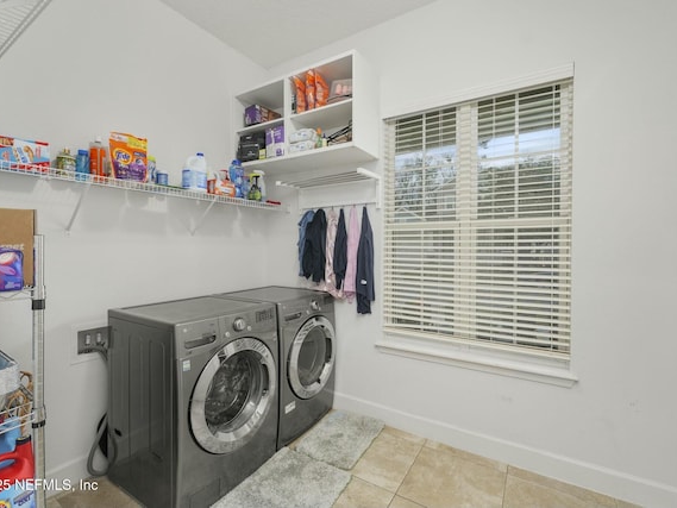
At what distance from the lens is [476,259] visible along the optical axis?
2.03m

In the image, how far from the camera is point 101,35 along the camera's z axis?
187 cm

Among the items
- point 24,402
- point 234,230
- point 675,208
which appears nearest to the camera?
point 24,402

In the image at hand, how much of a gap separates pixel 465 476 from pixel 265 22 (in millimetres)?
3102

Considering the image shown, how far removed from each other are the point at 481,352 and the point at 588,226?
3.02 feet

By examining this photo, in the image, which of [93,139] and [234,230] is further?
[234,230]

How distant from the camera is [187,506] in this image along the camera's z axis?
151 cm

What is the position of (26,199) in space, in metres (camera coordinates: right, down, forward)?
(-1.47, -0.26, 1.61)

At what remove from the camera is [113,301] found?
6.30 feet

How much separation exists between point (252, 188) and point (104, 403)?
1602 millimetres

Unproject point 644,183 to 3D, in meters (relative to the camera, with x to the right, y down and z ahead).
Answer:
(1.48, -0.34, 1.57)

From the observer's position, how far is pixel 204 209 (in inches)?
94.7

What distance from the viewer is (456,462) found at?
193 centimetres

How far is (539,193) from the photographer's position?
1.84 m

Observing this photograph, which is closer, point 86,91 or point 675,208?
point 675,208

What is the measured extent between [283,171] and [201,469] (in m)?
2.07

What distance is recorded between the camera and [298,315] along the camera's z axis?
2108 millimetres

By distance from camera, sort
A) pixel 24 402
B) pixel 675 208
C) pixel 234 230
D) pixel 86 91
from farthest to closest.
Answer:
pixel 234 230, pixel 86 91, pixel 675 208, pixel 24 402

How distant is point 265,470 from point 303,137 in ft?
6.70

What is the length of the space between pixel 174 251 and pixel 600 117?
2.58m

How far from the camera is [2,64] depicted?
60.9 inches

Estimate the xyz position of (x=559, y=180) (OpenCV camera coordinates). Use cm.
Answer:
(121, -40, 179)

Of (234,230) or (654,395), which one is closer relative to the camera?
(654,395)
